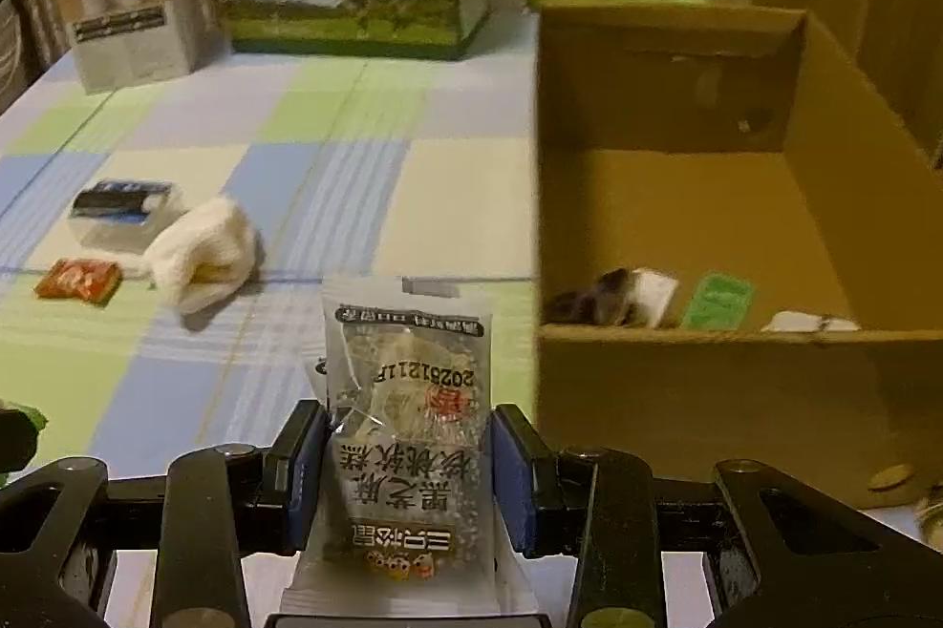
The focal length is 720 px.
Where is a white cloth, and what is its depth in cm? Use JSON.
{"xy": [199, 258], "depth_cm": 45.3}
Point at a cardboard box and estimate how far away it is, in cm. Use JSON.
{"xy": [708, 137], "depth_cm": 53.0}
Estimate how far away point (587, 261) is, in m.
0.460
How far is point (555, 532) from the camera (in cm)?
9.4
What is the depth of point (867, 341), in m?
0.221
